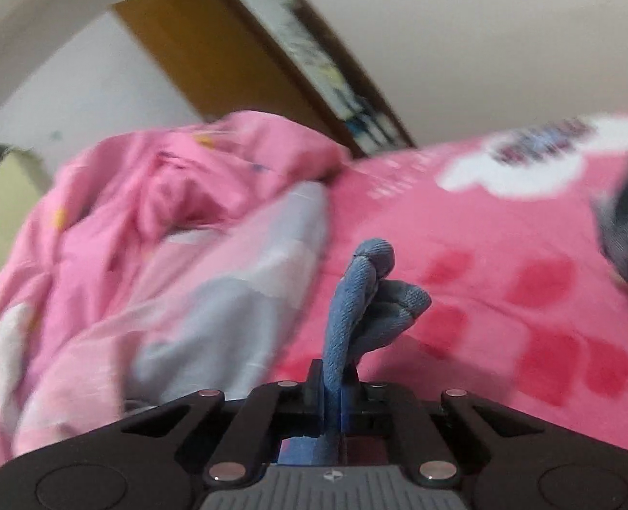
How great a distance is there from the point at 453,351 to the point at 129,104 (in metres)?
2.45

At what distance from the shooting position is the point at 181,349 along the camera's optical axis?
0.33m

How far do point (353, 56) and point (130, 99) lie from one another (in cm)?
144.5

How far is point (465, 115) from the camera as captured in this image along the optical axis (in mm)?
1333

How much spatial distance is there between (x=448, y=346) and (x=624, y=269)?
0.423 feet

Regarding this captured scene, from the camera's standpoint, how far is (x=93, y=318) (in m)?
0.48

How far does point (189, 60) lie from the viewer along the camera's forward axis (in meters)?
1.81

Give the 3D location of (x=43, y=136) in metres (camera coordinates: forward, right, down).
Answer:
(1.814, -1.807, -0.825)

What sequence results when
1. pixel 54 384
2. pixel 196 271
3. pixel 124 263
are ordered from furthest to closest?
pixel 124 263
pixel 196 271
pixel 54 384

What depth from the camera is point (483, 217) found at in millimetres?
307

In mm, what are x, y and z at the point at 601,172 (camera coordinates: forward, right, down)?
(227, 238, -75)

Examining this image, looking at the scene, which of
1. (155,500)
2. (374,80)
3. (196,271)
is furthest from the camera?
(374,80)

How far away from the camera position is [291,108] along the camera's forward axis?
2.19 metres

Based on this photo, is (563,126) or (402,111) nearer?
(563,126)

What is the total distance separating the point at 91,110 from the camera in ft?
6.28

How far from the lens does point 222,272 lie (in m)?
0.41

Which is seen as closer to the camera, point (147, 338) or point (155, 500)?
point (155, 500)

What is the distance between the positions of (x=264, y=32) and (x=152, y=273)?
2.20 m

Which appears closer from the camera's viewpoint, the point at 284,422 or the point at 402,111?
the point at 284,422

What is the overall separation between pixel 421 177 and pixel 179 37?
6.630 feet

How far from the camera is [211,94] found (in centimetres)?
186.0

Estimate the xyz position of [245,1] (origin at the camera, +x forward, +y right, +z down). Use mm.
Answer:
(2055, -503, -1789)

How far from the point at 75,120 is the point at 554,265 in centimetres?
258.6
